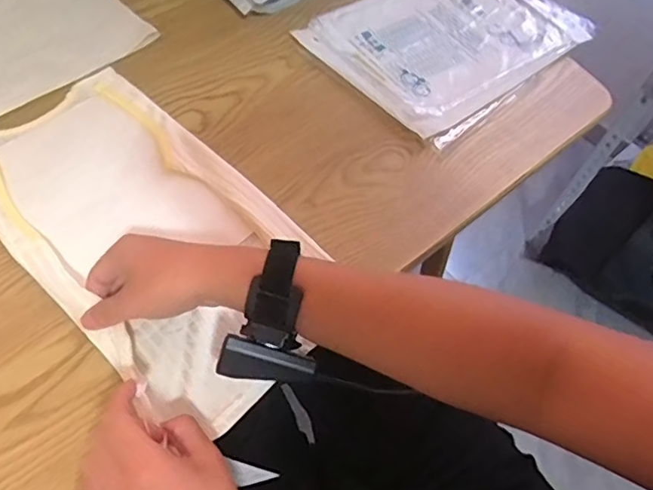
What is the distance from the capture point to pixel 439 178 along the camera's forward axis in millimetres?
561

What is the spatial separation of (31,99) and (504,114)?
519 millimetres

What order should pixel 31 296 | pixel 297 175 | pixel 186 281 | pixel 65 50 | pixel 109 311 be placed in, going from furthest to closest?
pixel 65 50
pixel 297 175
pixel 31 296
pixel 109 311
pixel 186 281

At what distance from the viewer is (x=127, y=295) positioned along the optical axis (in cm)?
39.2

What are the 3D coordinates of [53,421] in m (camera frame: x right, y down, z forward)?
(-0.208, 0.134, 0.403)

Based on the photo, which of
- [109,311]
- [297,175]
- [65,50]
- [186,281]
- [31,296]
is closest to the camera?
[186,281]

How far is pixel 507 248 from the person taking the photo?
4.604ft

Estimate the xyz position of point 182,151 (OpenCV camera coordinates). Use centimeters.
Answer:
(-14.5, -9.4, 54.2)

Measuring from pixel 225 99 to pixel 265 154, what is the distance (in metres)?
0.09

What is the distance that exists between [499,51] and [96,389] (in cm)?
57.7

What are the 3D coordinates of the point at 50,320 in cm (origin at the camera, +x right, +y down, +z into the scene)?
(-23.1, 6.3, 44.4)

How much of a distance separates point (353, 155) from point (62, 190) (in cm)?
28.9

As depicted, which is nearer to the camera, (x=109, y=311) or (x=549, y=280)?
(x=109, y=311)

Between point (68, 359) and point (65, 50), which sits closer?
point (68, 359)

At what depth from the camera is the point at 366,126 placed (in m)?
0.59

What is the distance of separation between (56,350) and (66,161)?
0.20 meters

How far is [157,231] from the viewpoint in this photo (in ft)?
1.63

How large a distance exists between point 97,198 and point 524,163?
0.43 meters

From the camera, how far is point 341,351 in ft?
1.26

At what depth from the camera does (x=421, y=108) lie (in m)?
0.59

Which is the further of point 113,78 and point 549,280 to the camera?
point 549,280

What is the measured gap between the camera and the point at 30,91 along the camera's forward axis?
1.917 feet

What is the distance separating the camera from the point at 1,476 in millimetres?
380
